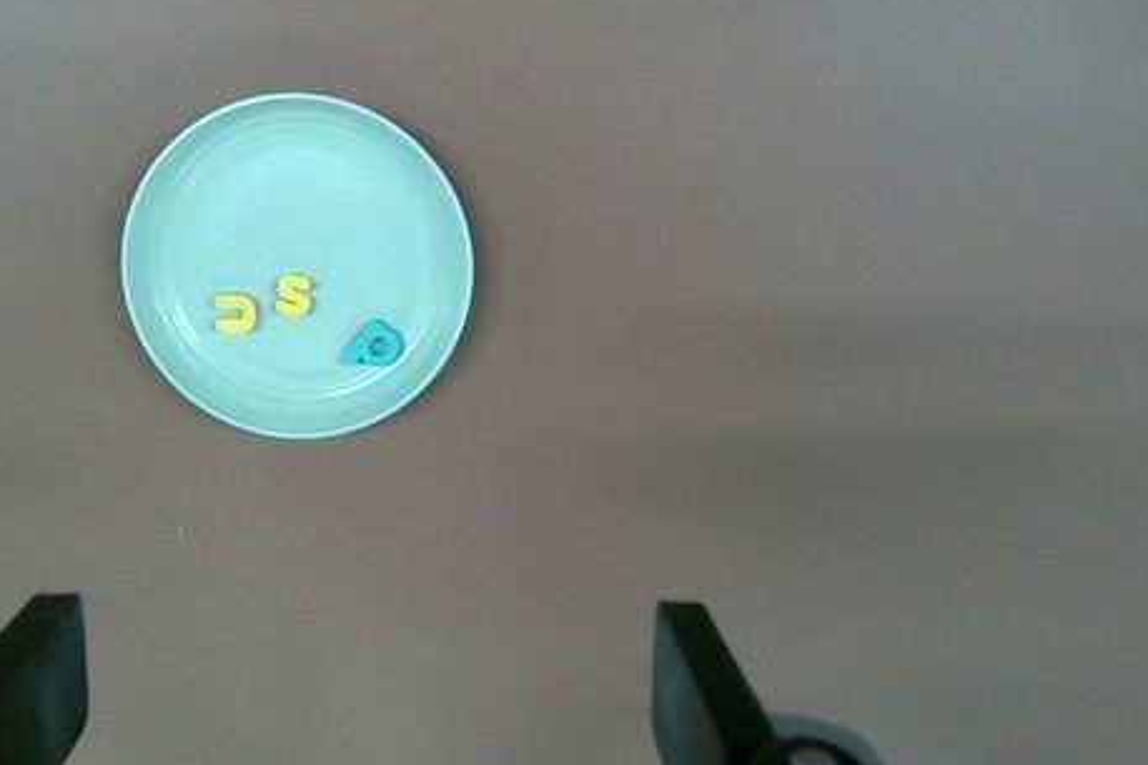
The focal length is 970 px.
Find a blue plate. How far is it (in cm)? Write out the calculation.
Position in the image: (276, 189)
Edge pixels: (124, 265), (472, 265)
Size in pixels = 472 − 124 = 348 px
True size ≈ 19.9 cm
Depth = focal length × true size / size in pixels = 970 × 19.9 / 348 = 55.5 cm
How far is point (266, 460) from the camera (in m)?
0.597
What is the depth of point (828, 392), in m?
0.589
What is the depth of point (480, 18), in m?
0.550
